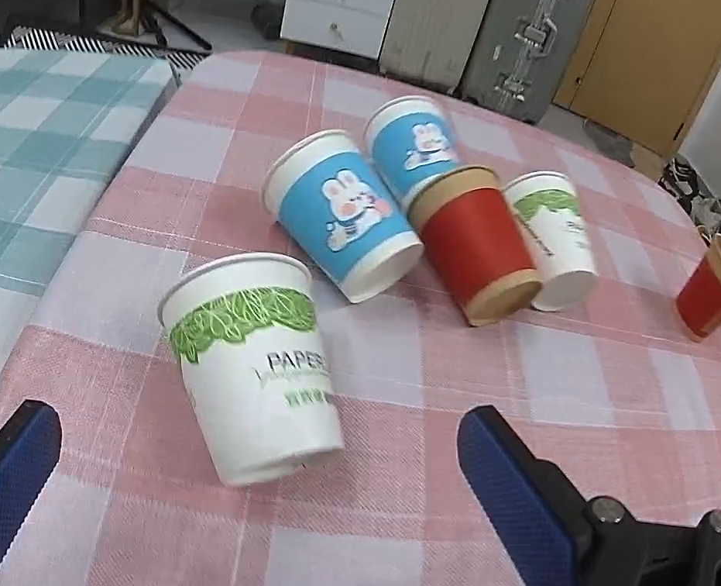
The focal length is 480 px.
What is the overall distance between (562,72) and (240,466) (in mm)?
1781

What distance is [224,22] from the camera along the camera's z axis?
1.707 metres

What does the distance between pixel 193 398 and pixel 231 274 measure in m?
0.055

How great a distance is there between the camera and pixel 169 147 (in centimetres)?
34.2

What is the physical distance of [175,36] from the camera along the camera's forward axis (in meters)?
1.522

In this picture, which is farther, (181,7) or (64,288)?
(181,7)

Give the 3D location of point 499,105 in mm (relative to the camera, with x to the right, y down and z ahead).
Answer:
(535, -664, 1599)

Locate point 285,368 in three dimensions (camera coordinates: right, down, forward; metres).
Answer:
(-0.028, 0.029, 0.181)

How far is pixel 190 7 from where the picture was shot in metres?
1.709

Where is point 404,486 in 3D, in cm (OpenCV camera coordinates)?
(2.6, 9.7, 22.7)

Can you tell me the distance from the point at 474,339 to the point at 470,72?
1533mm

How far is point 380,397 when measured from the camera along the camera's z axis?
25.7 centimetres

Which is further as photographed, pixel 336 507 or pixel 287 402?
pixel 336 507

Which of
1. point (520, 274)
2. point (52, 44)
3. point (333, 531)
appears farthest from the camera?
point (52, 44)

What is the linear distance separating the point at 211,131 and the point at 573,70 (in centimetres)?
225.5

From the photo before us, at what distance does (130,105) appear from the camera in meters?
0.513

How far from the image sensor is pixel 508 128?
21.63 inches

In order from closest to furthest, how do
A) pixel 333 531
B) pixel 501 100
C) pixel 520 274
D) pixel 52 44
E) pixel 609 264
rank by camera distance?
pixel 333 531 < pixel 520 274 < pixel 609 264 < pixel 52 44 < pixel 501 100

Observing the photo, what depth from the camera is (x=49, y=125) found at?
44.7cm

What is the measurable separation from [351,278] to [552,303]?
0.167 metres

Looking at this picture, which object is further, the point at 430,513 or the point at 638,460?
the point at 638,460

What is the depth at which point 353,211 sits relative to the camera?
26.1 cm

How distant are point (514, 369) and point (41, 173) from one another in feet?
1.541
